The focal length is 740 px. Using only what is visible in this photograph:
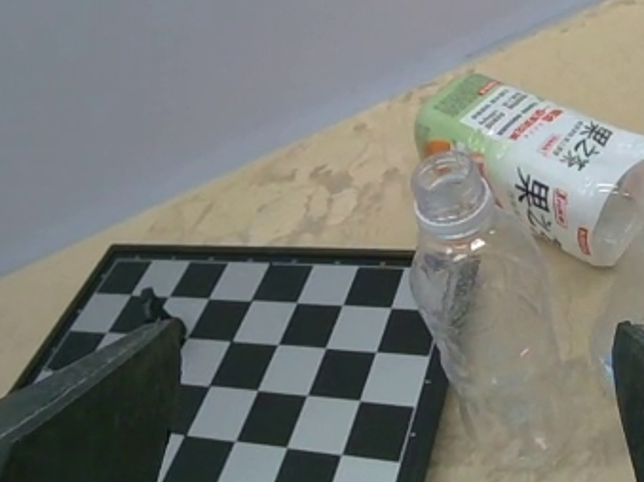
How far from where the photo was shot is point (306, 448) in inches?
17.30

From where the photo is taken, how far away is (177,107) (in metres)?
0.684

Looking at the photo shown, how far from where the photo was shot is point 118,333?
563 mm

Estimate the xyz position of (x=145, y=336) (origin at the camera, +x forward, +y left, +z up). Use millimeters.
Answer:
(139, 31, -17)

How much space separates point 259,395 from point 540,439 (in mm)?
181

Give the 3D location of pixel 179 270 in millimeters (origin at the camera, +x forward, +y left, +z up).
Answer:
(591, 107, -22)

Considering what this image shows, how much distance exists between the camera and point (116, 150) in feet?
2.275

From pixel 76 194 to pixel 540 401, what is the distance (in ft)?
1.622

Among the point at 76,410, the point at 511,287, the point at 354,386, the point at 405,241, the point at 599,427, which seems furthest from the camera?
the point at 405,241

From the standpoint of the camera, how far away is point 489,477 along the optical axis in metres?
0.409

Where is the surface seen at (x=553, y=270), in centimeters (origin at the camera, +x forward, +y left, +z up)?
(49.2, -15.9, -2.0)

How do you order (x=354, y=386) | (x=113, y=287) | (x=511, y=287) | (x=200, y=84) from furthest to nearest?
(x=200, y=84)
(x=113, y=287)
(x=354, y=386)
(x=511, y=287)

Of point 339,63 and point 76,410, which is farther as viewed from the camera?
point 339,63

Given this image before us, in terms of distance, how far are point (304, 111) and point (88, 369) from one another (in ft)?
2.001

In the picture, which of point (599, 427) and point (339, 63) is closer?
point (599, 427)

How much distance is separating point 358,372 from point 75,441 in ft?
1.189

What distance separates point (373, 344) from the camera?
0.476 metres

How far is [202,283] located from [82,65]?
219mm

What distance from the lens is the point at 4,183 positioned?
0.684 m

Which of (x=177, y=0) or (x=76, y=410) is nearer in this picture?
(x=76, y=410)

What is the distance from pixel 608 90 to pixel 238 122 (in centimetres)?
33.8

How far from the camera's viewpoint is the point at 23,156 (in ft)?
2.212

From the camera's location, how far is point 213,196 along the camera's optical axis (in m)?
0.681
